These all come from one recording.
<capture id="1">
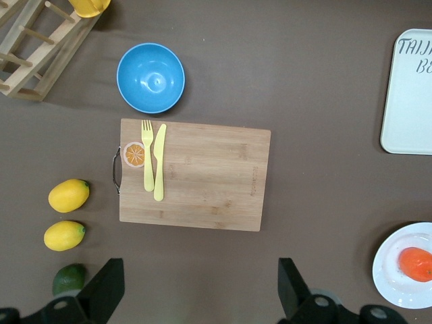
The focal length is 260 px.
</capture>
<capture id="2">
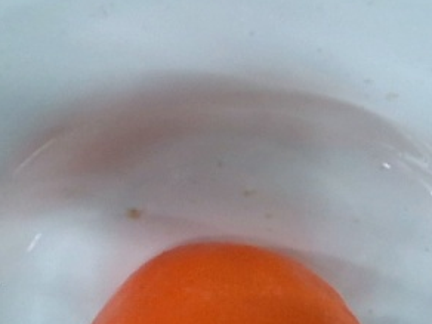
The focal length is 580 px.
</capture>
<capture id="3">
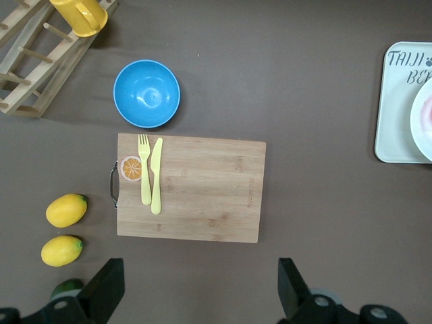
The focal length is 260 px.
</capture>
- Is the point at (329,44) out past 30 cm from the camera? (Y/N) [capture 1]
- Y
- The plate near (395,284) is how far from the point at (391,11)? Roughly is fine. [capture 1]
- The point at (391,11) and the plate near (395,284) are 64 cm apart.
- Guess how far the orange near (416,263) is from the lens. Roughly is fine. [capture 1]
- The z-distance from the camera to the orange near (416,263) is 60 cm.
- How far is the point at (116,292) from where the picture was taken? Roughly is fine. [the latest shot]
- The estimated depth of the point at (116,292) from the camera is 14 cm.
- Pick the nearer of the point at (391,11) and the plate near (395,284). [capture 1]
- For the point at (391,11) versus the plate near (395,284), closer to the camera is the point at (391,11).
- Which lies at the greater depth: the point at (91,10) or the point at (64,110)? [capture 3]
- Between the point at (64,110) and the point at (91,10), the one that lies farther from the camera is the point at (64,110).
